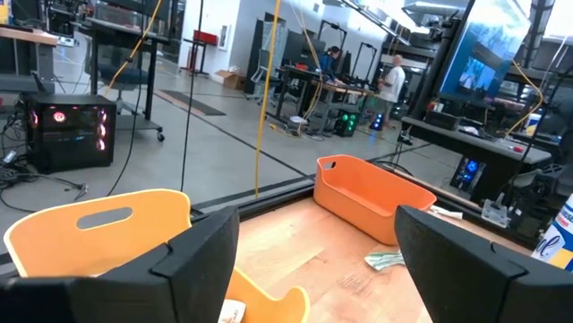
Estimate depth: the point at (107, 285). Report lengths in millimeters.
About 42 mm.
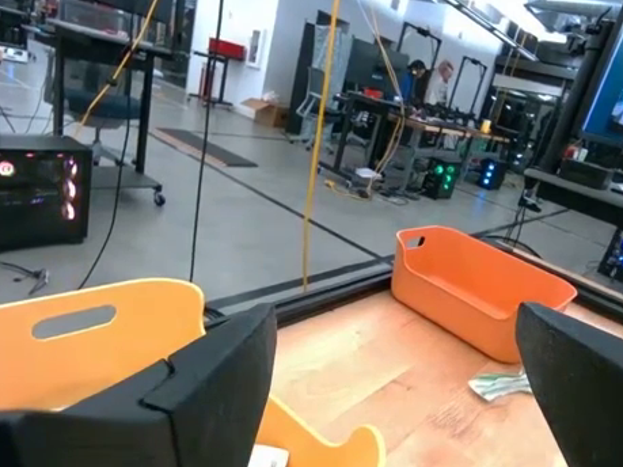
Estimate depth: the point at (6, 22). Report lengths in millimeters.
About 2194 mm.
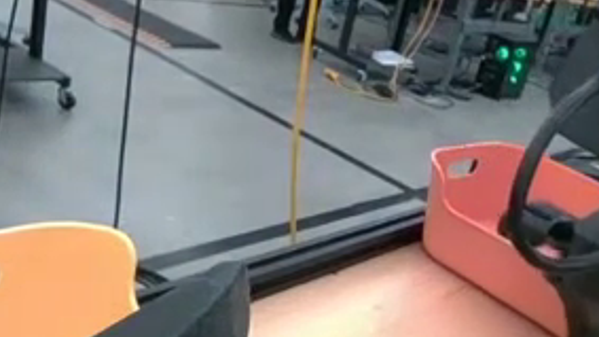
Estimate depth: the point at (238, 9). Report lengths in millimeters.
About 4814 mm.
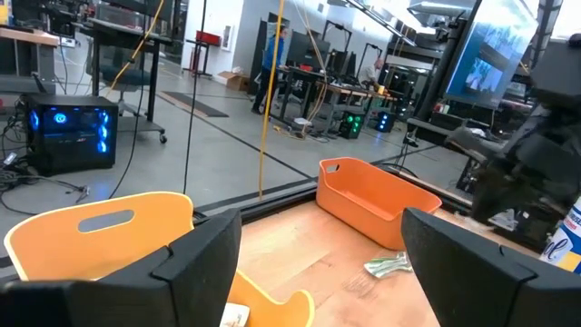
Estimate depth: the point at (287, 126). Report lengths in millimeters.
About 3869 mm.
